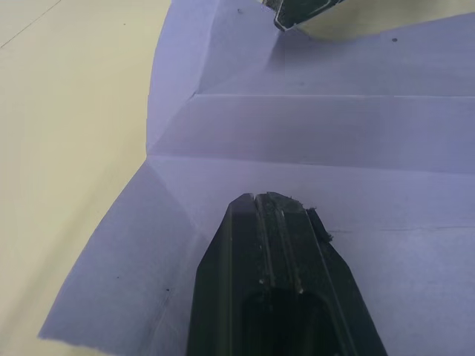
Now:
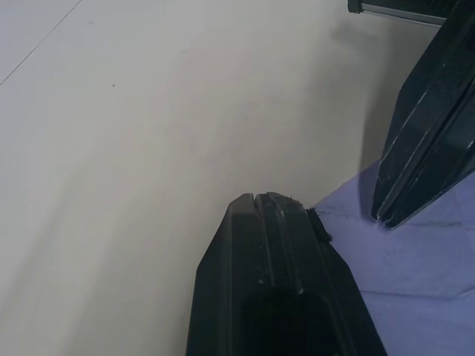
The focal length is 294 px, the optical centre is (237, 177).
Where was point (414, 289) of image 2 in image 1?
[316, 157]
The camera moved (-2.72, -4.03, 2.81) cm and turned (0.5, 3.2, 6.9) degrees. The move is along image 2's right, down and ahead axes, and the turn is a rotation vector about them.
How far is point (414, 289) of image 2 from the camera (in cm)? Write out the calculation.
Match in image 1: (316, 157)
Lens distortion: small
Corrected for the turn = (316, 157) rotated by (-0.5, -3.2, -6.9) degrees = (296, 152)
Shift in y = 152 − 289 = -137 px
Pixels from centre = 152 − 177 = -25 px
Depth = (focal length × move down − pixels from centre × move ahead) / shift = (294 × (-4.03) − (-25) × 2.81) / (-137) = (-1184.82 − (-70.25)) / (-137) = -1114.57 / (-137) = 8.1 cm
